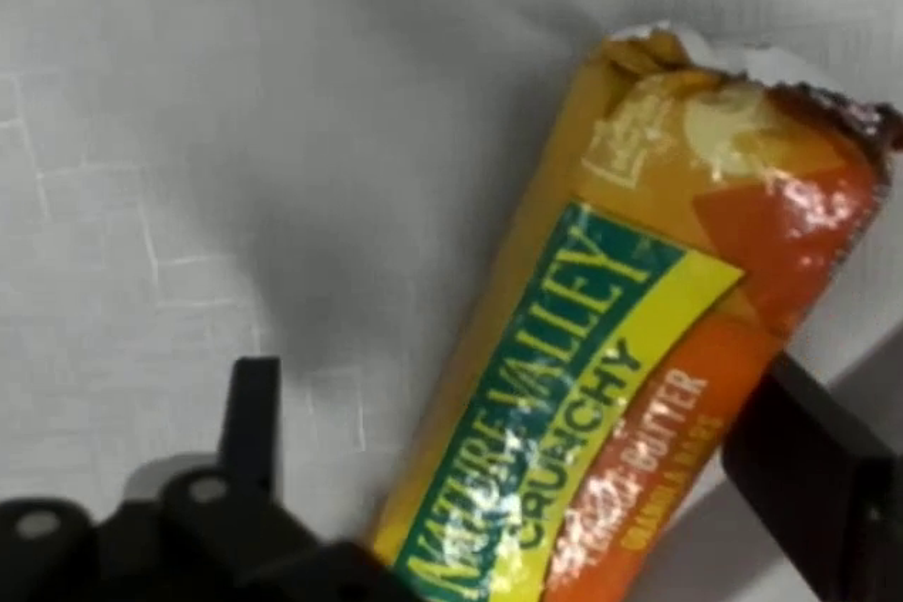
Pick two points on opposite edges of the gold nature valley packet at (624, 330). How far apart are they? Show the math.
True size ≈ 3.9 cm
Edge pixels: (500, 248), (739, 407)
Size in the image = √((739 - 500)² + (407 - 248)²) = 287 px
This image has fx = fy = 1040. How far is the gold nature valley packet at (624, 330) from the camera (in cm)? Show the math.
Depth = focal length × true size / size in the image = 1040 × 3.9 / 287 = 14.1 cm
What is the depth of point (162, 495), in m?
0.117
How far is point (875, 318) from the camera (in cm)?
16.6
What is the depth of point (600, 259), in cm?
13.8
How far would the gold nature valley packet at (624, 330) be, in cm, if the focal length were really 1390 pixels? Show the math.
Depth = focal length × true size / size in the image = 1390 × 3.9 / 287 = 18.9 cm
